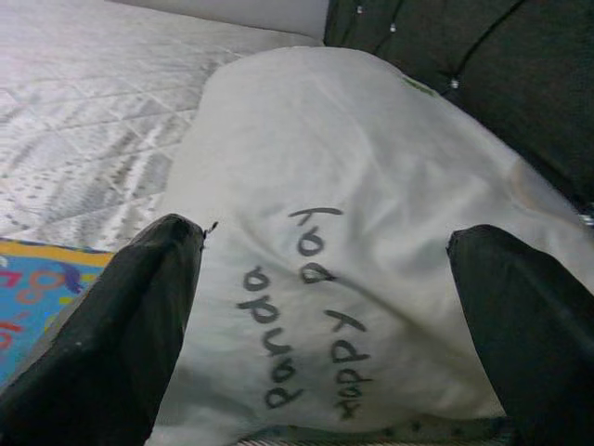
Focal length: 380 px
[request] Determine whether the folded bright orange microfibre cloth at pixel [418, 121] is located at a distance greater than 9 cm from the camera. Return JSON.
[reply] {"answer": null}
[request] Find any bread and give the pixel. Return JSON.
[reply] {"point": null}
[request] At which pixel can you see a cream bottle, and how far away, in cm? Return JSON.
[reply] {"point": null, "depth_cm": null}
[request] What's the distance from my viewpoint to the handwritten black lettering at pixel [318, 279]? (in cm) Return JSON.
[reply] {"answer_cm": 22.0}
